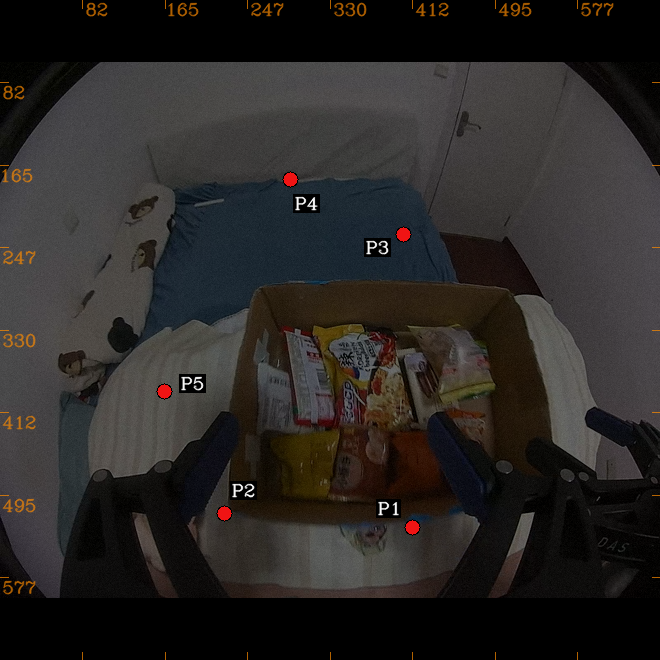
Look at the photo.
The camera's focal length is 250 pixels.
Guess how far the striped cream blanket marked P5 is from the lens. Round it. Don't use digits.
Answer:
thirty-three centimetres
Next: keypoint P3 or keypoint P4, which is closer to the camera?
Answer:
keypoint P3
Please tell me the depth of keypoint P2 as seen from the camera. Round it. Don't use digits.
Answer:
twenty-eight centimetres
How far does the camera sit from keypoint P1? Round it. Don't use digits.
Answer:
twenty-six centimetres
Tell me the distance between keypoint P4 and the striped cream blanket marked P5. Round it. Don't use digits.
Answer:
one hundred sixty-two centimetres
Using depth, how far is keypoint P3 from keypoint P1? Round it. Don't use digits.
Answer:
one hundred twenty-eight centimetres
